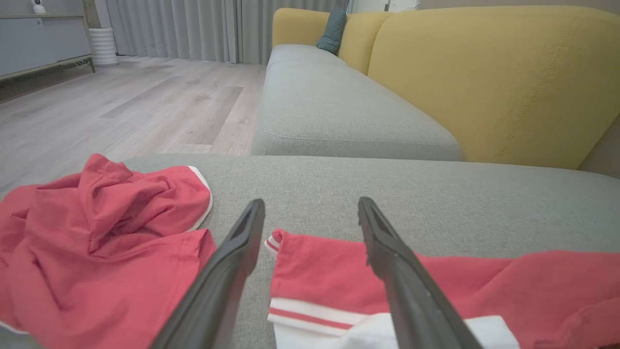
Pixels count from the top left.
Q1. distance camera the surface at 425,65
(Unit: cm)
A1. Its depth is about 89.6 centimeters.

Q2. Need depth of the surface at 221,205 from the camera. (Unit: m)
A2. Approximately 0.274 meters.

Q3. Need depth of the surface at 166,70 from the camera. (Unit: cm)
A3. Close to 255.4 centimeters.

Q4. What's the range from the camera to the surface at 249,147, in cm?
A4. 122.4 centimeters from the camera.

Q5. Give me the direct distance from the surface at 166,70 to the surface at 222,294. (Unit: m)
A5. 3.210 meters

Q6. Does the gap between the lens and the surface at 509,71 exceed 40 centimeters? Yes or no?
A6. yes

